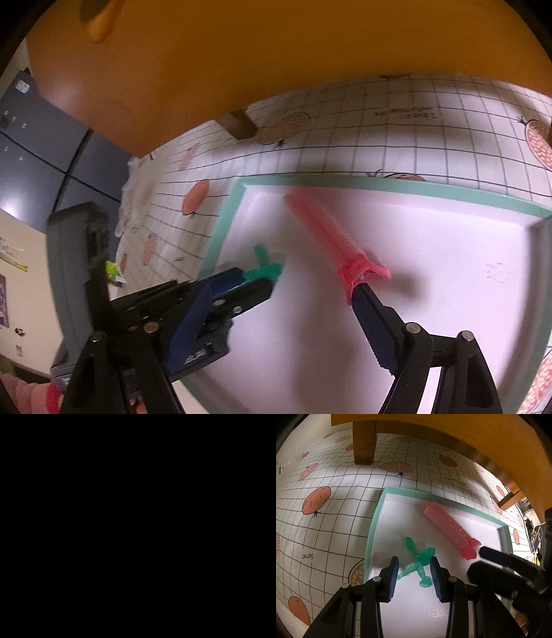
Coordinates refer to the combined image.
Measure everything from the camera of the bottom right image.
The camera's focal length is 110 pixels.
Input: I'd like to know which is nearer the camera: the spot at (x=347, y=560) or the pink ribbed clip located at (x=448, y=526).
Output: spot at (x=347, y=560)
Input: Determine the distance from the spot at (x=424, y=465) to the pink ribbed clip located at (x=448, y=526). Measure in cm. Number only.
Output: 17.1
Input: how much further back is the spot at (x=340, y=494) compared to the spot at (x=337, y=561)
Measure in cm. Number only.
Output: 3.2
